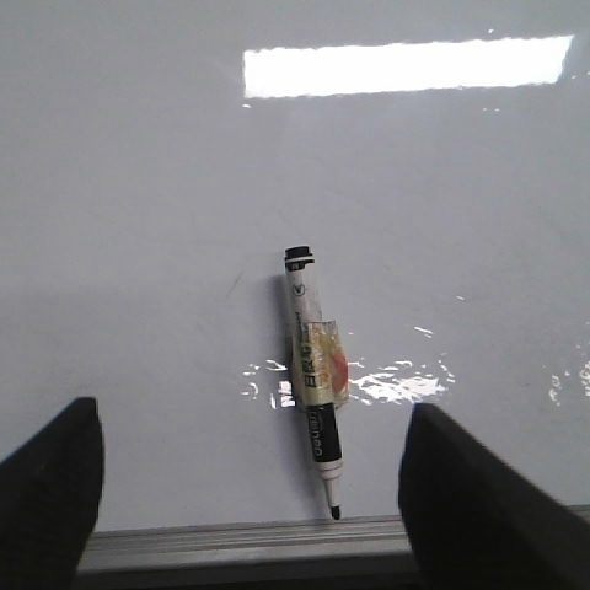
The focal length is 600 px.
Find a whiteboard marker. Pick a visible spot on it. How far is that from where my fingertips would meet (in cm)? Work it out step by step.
Where the fingertips would meet: at (254, 442), depth: about 11.6 cm
Whiteboard marker: at (317, 393), depth: about 30.0 cm
Ahead = object depth - fingertip depth = 30.0 - 11.6 = 18.4 cm
Right of the fingertips: about 3.1 cm
Down from the fingertips: about 2.8 cm
Total distance = sqrt(ahead^2 + right^2 + down^2) = sqrt(18.4^2 + 3.1^2 + 2.8^2) = 18.9 cm
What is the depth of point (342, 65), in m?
0.351
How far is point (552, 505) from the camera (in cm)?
7.9
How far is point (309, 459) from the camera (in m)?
0.321
